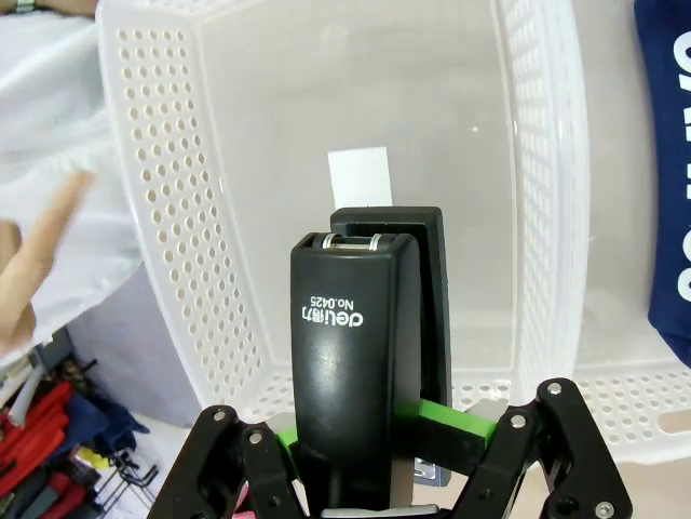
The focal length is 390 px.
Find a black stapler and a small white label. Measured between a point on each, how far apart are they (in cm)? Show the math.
Black stapler: at (348, 378), depth: about 9.1 cm
Small white label: at (358, 180), depth: about 22.6 cm
Offset across the image: about 7.7 cm
Depth offset = 22.6 - 9.1 = 13.5 cm
Total distance = sqrt(offset across the image^2 + depth offset^2) = sqrt(7.7^2 + 13.5^2) = 15.5 cm
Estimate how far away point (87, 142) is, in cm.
28.3
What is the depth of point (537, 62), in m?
0.129
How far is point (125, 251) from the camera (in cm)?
35.4
